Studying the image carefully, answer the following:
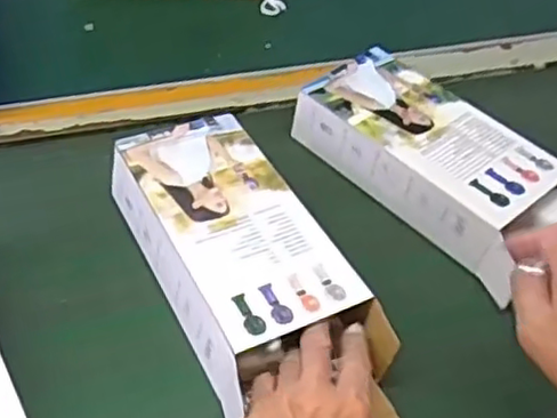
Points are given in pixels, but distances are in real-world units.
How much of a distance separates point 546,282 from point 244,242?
0.180 meters

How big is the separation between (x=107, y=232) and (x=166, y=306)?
3.21 inches

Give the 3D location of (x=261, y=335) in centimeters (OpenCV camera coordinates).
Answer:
(-1.0, 7.4, 43.2)

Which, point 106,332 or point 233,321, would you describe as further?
point 106,332

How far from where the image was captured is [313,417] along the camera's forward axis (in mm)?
391

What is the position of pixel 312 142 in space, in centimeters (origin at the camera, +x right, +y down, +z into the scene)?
(2.7, -5.5, 61.3)

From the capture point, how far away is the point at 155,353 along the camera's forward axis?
1.549 ft

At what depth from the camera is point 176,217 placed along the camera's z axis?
0.481 metres

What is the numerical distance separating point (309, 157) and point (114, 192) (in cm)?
17.2

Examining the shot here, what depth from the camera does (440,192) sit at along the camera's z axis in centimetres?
54.0

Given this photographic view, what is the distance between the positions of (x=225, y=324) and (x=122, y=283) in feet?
0.356

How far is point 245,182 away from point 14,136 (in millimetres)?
211

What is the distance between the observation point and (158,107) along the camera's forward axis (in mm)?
634

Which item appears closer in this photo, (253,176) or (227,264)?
(227,264)

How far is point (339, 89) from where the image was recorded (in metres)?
0.598

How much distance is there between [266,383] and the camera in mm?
429

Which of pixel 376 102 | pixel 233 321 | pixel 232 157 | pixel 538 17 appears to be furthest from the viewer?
pixel 538 17

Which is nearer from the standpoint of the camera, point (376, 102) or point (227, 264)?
point (227, 264)

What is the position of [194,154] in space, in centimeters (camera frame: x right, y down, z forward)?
(-6.0, -3.9, 52.3)

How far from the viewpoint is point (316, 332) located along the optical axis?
444 millimetres

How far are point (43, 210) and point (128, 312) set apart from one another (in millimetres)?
115

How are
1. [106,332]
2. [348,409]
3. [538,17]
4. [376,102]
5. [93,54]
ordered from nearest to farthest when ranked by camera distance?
[348,409]
[106,332]
[376,102]
[93,54]
[538,17]

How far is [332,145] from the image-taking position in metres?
0.596
